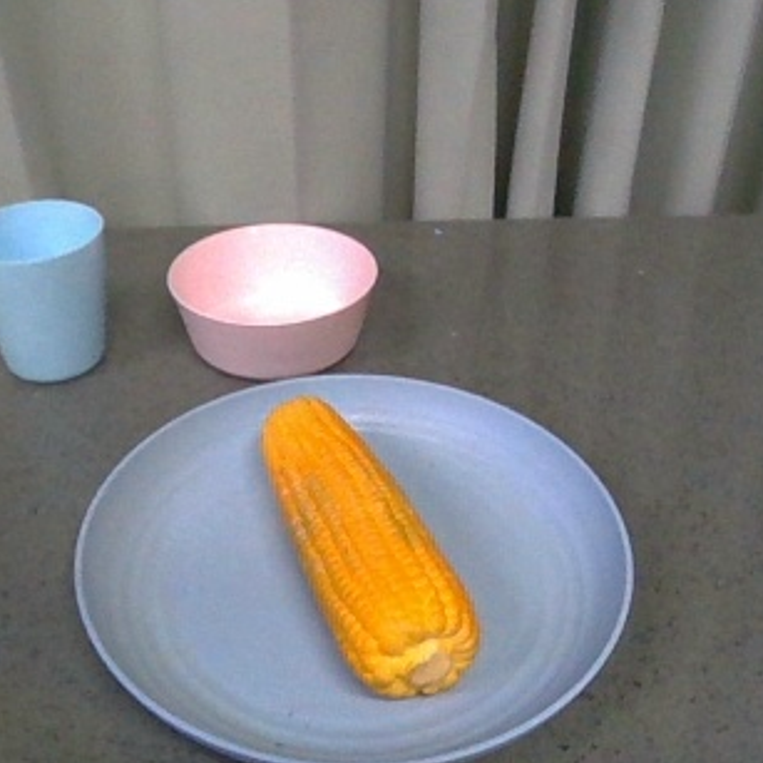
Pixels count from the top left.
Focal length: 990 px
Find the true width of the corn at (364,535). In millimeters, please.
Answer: ~50mm
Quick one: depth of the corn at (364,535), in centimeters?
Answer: ~37cm
